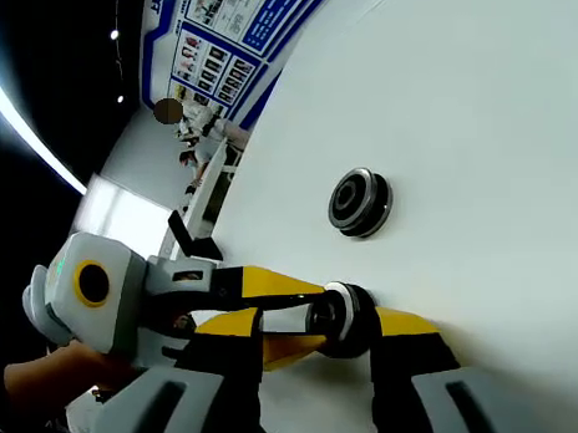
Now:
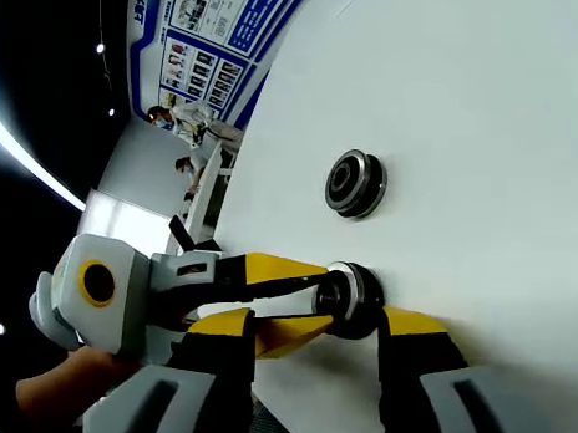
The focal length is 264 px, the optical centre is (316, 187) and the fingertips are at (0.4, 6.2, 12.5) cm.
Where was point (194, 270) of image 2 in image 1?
[191, 277]
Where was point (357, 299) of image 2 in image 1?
[352, 321]
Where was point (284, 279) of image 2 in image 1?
[280, 295]
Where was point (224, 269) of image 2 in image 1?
[221, 279]
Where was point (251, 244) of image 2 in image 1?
[249, 251]
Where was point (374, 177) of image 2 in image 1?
[379, 197]
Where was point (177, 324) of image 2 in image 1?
[170, 328]
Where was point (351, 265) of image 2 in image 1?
[349, 286]
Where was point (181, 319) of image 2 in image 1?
[173, 323]
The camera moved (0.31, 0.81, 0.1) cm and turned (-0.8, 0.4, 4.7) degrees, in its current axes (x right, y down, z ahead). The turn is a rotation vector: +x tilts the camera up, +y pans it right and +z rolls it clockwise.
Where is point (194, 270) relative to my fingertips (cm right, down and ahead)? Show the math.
In image 1: (191, 277)
Lens distortion: too large to triangulate
Depth ~ 15.2 cm
Right of the camera ~ -7.9 cm
Down from the camera ~ 5.4 cm
From the fingertips = (right, down, depth) - fingertips = (-7.9, 5.4, 15.2) - (0.4, 6.2, 12.5) = (-8.3, -0.8, 2.7) cm
If I closed now, would that point be between the fingertips? no
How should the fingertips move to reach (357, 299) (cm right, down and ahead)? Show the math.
In image 1: (352, 321)
Lens distortion: too large to triangulate
Depth ~ 12.0 cm
Right of the camera ~ 2.0 cm
Down from the camera ~ 5.5 cm
From the fingertips = (right, down, depth) - fingertips = (2.0, 5.5, 12.0) - (0.4, 6.2, 12.5) = (1.6, -0.7, -0.5) cm
If I closed now, would that point be between the fingertips? yes
